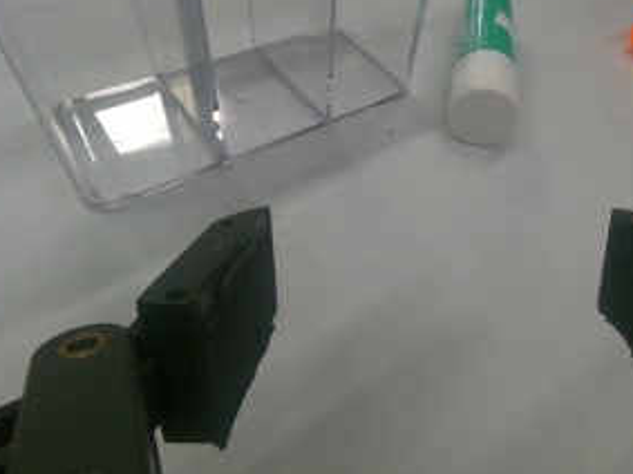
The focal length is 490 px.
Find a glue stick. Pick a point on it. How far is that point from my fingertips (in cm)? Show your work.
Where the fingertips would meet: pixel (432, 241), depth ≈ 11.2 cm
Glue stick: pixel (482, 92), depth ≈ 17.0 cm
Forward = object depth - fingertip depth = 17.0 - 11.2 = 5.8 cm
Right of the fingertips ≈ 2.3 cm
Down from the fingertips ≈ -5.1 cm
Straight-line distance = √(forward² + right² + down²) = √(5.8² + 2.3² + (-5.1)²) = 8.1 cm
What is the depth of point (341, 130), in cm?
18.3
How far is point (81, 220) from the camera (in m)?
0.144
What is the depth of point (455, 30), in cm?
24.2
